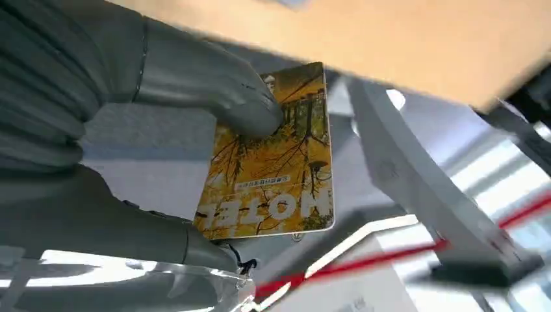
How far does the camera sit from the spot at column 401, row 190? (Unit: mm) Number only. 1145
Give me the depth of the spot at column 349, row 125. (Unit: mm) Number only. 1756
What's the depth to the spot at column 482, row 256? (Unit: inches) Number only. 35.6
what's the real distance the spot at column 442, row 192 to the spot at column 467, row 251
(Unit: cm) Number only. 21.4
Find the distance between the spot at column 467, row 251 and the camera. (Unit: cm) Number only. 95.2
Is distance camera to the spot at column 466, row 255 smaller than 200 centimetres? Yes
